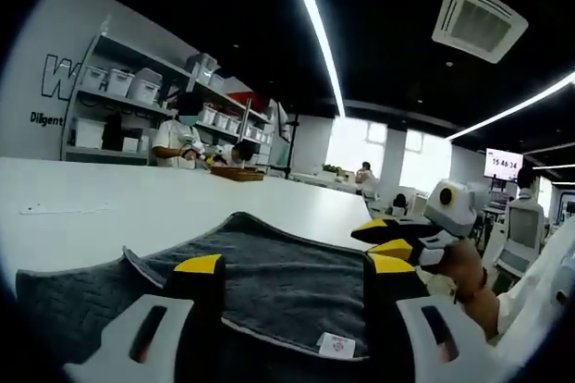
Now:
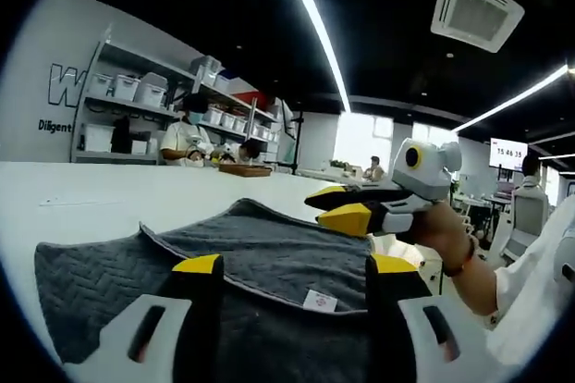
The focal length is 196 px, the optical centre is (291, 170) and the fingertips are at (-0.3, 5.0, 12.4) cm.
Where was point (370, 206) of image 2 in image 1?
[410, 242]
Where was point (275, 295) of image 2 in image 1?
[283, 340]
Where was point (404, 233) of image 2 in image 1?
[433, 265]
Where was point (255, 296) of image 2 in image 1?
[264, 344]
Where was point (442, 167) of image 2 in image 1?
[470, 207]
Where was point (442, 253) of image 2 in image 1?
[458, 281]
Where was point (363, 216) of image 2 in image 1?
[405, 252]
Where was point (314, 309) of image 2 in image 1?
[331, 356]
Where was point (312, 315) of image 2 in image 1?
[329, 362]
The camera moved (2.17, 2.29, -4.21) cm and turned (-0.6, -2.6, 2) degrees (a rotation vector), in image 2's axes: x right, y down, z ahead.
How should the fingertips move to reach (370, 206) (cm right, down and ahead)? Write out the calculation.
In image 1: (410, 242)
Lens distortion: too large to triangulate
Depth ≈ 17.3 cm
Right of the camera ≈ 7.5 cm
Down from the camera ≈ 3.4 cm
Offset = (right, down, depth) - fingertips = (7.5, 3.4, 17.3) - (-0.3, 5.0, 12.4) = (7.8, -1.6, 4.9) cm
Is that point where the fingertips would close? no
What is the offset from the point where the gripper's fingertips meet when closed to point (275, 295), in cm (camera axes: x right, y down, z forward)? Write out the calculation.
In image 1: (283, 340)
Lens distortion: too large to triangulate
Depth ≈ 16.3 cm
Right of the camera ≈ -1.6 cm
Down from the camera ≈ 12.2 cm
Offset = (right, down, depth) - fingertips = (-1.6, 12.2, 16.3) - (-0.3, 5.0, 12.4) = (-1.3, 7.2, 3.9) cm
Is that point where the fingertips would close? no
